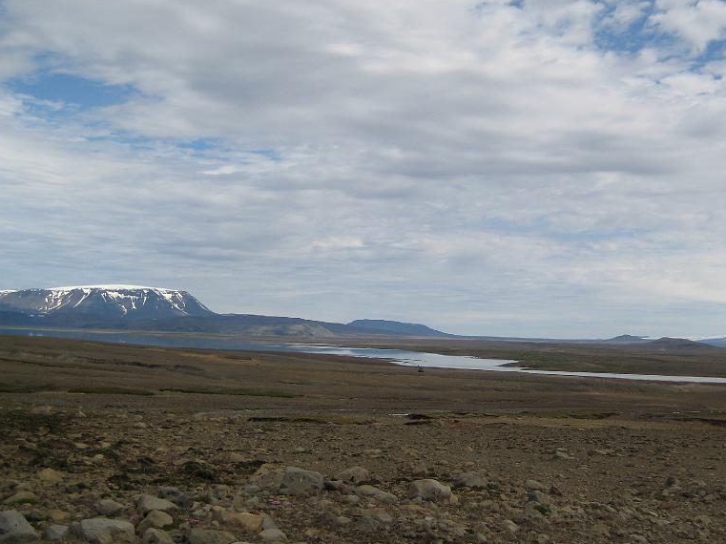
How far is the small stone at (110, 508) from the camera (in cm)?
951.6
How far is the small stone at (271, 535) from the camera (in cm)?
941.4
